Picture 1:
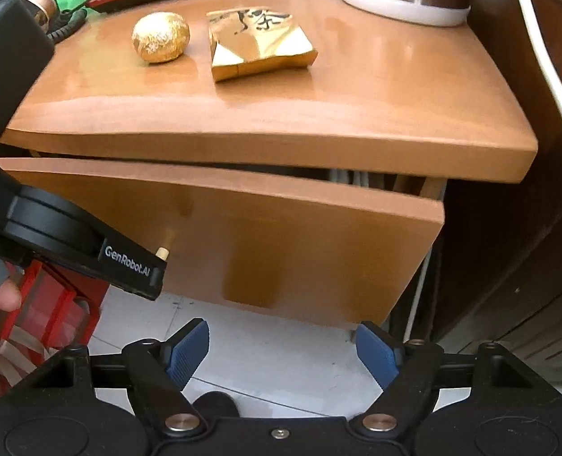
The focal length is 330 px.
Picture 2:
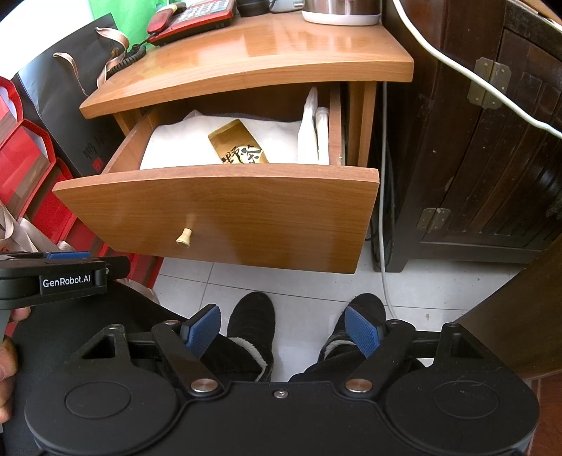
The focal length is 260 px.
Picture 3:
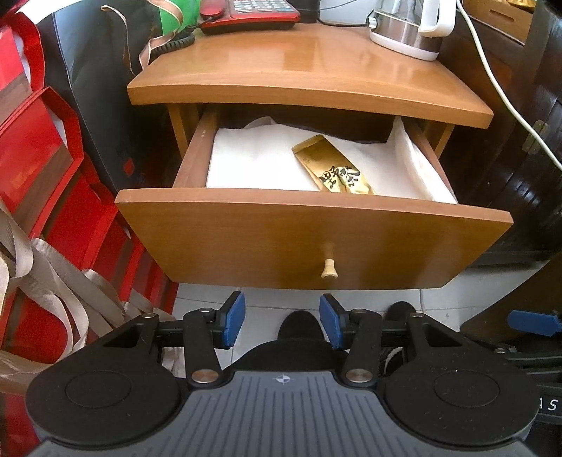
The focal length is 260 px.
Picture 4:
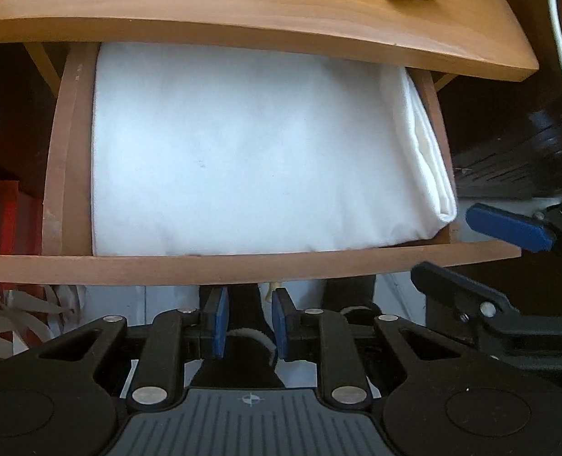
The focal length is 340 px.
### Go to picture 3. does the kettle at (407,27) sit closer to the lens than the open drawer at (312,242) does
No

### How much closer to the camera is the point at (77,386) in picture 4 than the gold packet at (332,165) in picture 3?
0.278 m

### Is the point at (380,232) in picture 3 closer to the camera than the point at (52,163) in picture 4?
No

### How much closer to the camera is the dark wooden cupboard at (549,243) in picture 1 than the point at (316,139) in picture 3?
0.199 m

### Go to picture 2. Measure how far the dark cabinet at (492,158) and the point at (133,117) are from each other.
~0.550 m

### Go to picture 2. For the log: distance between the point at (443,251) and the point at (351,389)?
~0.519 m

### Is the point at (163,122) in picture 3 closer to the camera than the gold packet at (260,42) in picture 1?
No

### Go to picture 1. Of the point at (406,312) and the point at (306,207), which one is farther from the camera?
The point at (406,312)

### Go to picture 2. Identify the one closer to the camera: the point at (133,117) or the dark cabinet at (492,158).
The dark cabinet at (492,158)

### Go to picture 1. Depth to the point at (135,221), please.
~0.222 m

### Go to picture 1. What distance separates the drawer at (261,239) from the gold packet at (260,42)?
~0.117 m

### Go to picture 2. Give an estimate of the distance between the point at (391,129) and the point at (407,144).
~0.081 m

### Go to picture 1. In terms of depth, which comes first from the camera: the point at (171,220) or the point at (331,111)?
The point at (331,111)

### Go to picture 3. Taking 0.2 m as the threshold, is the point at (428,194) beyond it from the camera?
Yes

